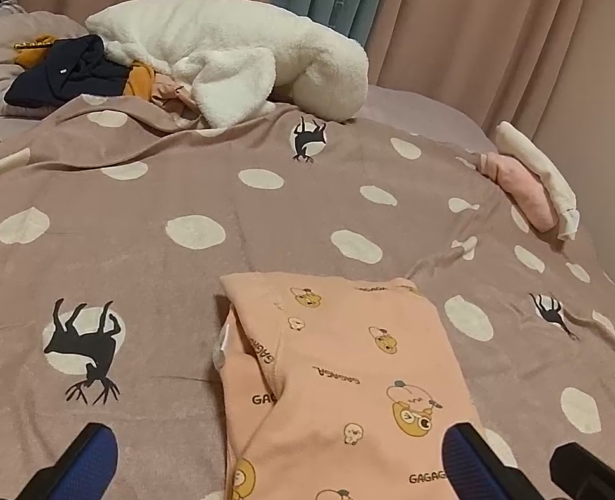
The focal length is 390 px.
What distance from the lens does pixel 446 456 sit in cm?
10.1

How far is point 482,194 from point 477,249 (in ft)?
0.75

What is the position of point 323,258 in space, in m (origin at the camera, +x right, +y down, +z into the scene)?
(0.018, 0.009, 0.432)

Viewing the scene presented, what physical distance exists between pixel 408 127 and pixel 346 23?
59.9 centimetres

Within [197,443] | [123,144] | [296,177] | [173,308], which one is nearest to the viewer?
[197,443]

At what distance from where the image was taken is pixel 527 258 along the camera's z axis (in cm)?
63.8

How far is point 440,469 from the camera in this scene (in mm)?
204

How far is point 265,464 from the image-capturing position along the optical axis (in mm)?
175

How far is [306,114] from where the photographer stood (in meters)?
0.73

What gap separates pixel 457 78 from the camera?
56.24 inches

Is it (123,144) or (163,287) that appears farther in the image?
(123,144)

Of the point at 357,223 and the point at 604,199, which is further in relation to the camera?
the point at 604,199

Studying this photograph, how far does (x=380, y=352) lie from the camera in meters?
0.28

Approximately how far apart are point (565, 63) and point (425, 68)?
0.75 meters

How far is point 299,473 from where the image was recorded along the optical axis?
0.591 feet

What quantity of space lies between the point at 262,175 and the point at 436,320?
0.35 m

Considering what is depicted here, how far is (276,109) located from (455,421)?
60.6cm

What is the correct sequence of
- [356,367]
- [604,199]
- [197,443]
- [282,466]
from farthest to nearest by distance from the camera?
[604,199] > [356,367] > [197,443] > [282,466]

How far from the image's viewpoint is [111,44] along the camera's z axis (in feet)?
2.08

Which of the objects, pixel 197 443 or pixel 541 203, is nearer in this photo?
pixel 197 443

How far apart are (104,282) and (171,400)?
137 mm

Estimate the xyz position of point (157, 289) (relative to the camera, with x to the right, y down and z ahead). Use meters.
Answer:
(-0.128, 0.031, 0.314)

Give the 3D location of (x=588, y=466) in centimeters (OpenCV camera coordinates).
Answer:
(10.7, 7.3, 9.9)
